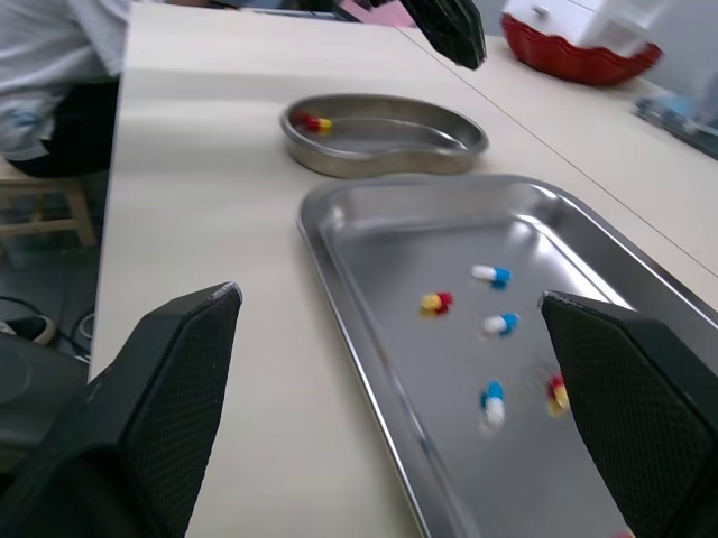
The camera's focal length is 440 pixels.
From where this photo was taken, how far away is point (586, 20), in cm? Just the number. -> 59
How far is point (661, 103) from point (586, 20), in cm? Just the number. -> 16
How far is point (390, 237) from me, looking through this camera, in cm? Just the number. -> 28
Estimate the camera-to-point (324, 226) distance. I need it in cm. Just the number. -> 25
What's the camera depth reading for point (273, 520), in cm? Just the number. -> 15
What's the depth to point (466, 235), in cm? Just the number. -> 30
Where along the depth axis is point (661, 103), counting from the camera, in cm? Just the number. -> 53
